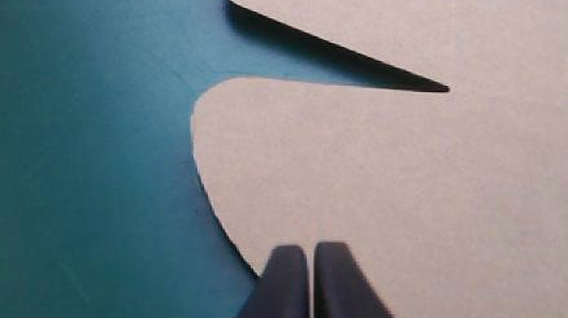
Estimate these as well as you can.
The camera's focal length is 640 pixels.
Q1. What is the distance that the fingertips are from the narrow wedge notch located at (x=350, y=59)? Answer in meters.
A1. Close to 0.147 m.

